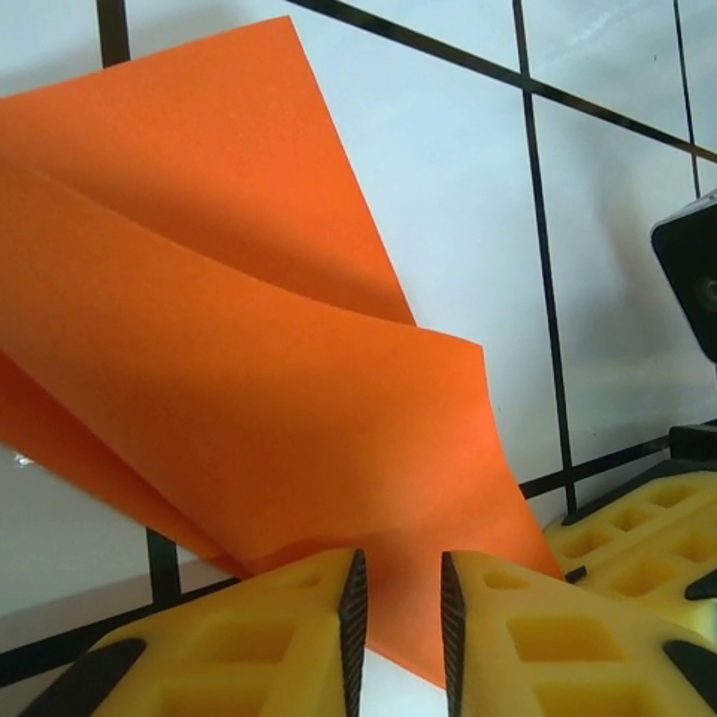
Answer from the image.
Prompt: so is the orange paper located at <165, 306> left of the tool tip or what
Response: Yes

